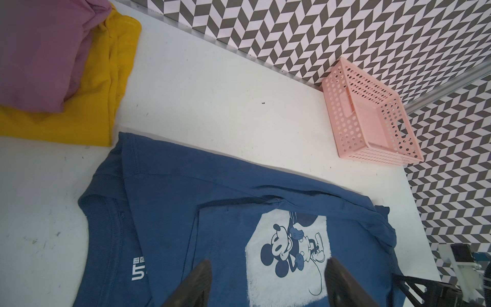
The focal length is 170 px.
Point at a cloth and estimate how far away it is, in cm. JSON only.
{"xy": [176, 205], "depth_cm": 23.7}
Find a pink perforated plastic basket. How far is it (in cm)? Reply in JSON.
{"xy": [367, 112], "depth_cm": 62.8}
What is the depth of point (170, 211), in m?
0.230
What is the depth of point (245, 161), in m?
0.309
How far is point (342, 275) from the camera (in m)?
0.074
